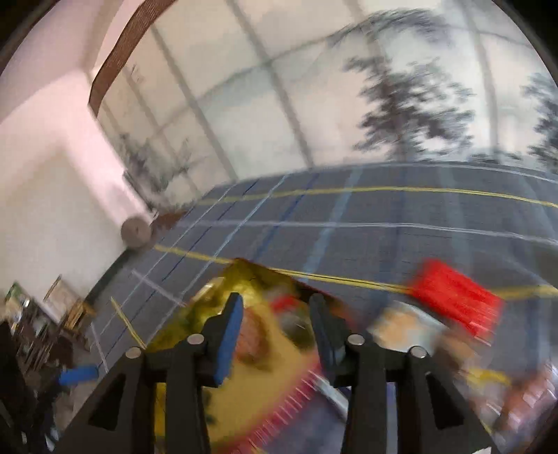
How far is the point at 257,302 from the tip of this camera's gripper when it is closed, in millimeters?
153

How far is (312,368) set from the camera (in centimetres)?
18.9

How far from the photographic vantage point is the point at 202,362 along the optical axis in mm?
68

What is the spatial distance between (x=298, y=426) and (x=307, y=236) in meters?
0.278

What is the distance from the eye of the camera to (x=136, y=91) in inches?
41.58

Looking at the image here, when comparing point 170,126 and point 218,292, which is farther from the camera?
point 170,126

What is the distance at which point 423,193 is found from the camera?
1.035ft

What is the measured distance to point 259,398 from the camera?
0.181 metres

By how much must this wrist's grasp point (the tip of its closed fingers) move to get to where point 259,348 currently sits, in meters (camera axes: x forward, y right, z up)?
(0.101, -0.019, -0.086)

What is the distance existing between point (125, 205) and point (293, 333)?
10.970 feet

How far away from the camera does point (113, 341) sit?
1.095 ft

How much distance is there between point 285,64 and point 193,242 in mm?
854

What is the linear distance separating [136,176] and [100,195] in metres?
1.113

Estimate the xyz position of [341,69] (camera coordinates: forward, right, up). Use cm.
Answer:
(63.6, 27.3, 70.6)

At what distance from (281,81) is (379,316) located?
1.005 m

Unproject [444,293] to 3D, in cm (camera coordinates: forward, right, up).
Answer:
(17.1, 17.9, -5.3)

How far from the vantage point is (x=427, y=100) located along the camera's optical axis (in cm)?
55.4

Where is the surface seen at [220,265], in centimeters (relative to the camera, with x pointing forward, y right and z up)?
(38.8, -10.0, -4.2)

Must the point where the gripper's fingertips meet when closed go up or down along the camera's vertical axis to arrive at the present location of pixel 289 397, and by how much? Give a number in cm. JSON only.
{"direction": "down", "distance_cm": 11.5}

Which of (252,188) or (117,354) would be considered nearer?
(117,354)

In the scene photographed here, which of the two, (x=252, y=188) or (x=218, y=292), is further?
(x=252, y=188)

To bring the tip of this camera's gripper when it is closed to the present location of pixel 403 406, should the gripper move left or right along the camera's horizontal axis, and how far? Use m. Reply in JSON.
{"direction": "right", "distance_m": 0.044}

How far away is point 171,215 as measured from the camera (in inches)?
82.19

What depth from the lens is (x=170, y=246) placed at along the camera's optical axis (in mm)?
557

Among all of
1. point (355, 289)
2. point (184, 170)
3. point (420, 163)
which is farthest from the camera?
point (184, 170)

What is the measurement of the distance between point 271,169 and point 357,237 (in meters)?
0.981

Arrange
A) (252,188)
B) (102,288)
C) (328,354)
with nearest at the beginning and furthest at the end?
(328,354)
(252,188)
(102,288)
